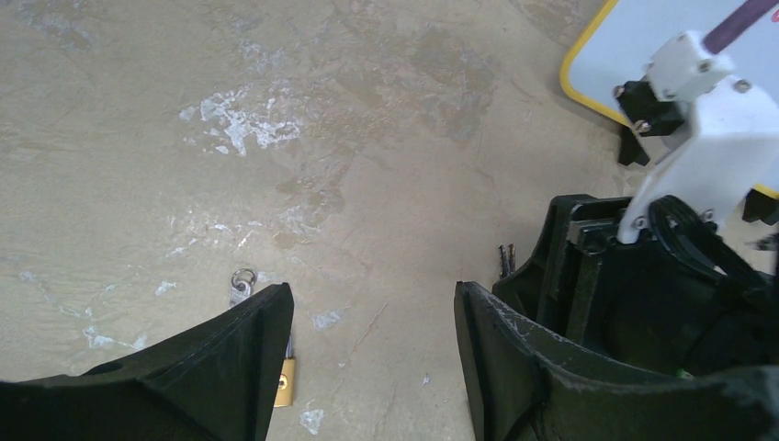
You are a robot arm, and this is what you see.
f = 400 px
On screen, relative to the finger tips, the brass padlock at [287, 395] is lower.
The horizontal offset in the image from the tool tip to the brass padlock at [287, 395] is 6 cm to the left.
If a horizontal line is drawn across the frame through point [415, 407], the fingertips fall above it.
